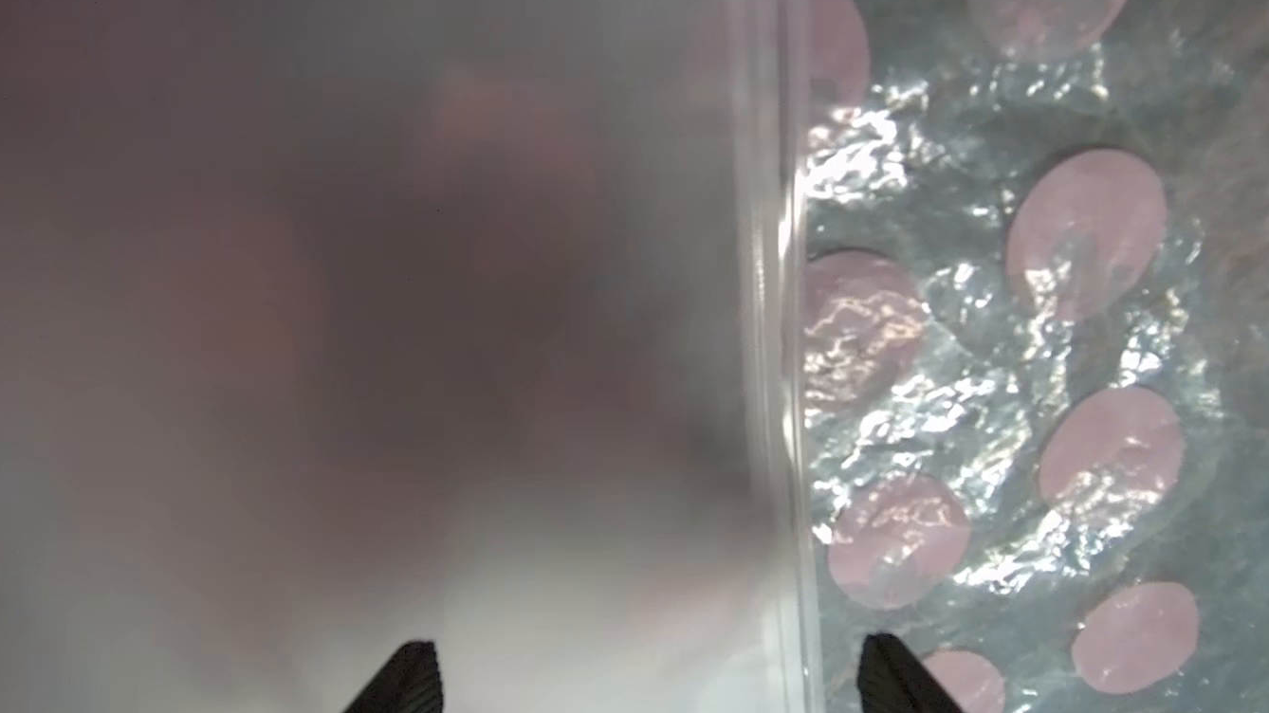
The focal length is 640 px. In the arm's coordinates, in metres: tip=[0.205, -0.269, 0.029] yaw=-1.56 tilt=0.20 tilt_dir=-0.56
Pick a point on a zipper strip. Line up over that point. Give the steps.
Zipper strip: at (777, 335)
Where the gripper would land: (639, 584)
Gap right in the image ≈ 0.021 m
Gap up in the image ≈ 0.042 m
Image right, in the arm's axes = (cos(yaw), sin(yaw)) = (cos(-1.56), sin(-1.56)) = (0.011, -1.000)
Image up, in the arm's axes = (-sin(yaw), cos(yaw)) = (1.000, 0.011)
Move = gap right × image right + gap up × image up = 0.021 × (0.011, -1.000) + 0.042 × (1.000, 0.011) = (0.042, -0.021) m
Goal = tip + move = (0.205, -0.269) + (0.042, -0.021) = (0.247, -0.290) m
Length of the move = √(0.042² + (-0.021)²) = 0.047 m
Lined up before the move (within 0.02 m)? 0.047 ≥ 0.02, so no
